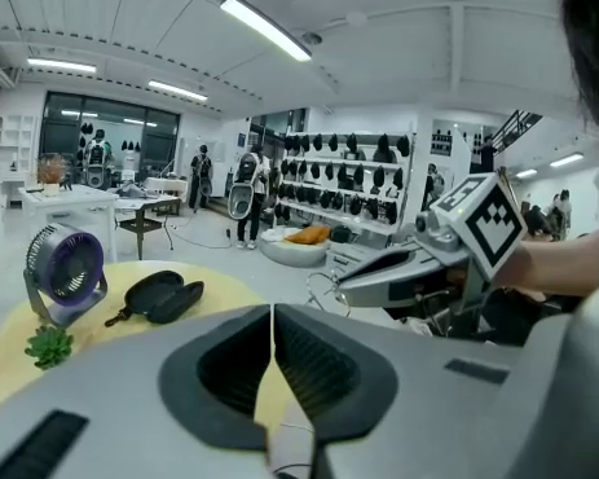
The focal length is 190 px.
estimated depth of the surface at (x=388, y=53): 173 cm.
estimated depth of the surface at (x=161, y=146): 381 cm.
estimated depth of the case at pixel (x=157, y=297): 38 cm.
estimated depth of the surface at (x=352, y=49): 178 cm.
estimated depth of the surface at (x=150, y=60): 173 cm.
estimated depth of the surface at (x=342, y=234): 304 cm.
